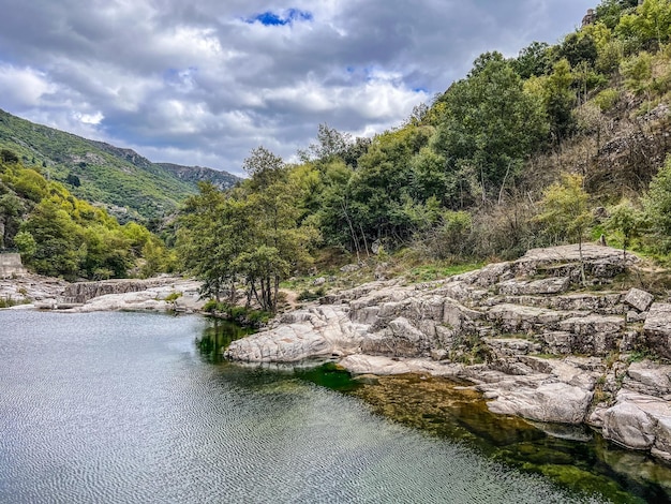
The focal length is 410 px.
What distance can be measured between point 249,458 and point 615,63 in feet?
220

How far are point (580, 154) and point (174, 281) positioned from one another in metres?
67.5

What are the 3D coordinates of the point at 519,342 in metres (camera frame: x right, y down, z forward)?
(10.04, 4.95, 22.36)

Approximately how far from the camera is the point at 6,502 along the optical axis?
43.9 ft

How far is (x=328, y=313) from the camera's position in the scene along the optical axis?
34094mm

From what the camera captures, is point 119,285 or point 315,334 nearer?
point 315,334

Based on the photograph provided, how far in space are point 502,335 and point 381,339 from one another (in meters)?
7.83

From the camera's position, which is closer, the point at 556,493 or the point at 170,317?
the point at 556,493

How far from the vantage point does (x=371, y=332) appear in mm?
29156

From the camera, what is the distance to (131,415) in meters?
20.1

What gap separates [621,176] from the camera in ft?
113

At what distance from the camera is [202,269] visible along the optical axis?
44281 millimetres

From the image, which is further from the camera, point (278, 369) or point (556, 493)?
point (278, 369)

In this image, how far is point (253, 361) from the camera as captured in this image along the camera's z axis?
2909 centimetres

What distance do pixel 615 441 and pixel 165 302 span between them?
53418 mm

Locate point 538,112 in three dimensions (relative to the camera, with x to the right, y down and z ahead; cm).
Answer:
(2161, -1488, 4356)

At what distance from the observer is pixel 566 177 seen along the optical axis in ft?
86.8

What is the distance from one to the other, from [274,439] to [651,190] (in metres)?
22.9

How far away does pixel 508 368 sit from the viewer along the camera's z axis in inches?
869

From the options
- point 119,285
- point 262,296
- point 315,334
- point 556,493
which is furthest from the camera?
point 119,285

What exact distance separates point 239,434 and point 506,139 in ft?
129

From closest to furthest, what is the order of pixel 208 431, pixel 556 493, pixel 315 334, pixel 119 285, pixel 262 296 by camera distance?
pixel 556 493 → pixel 208 431 → pixel 315 334 → pixel 262 296 → pixel 119 285

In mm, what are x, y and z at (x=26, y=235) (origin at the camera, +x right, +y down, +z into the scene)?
(-56984, -3062, 75438)
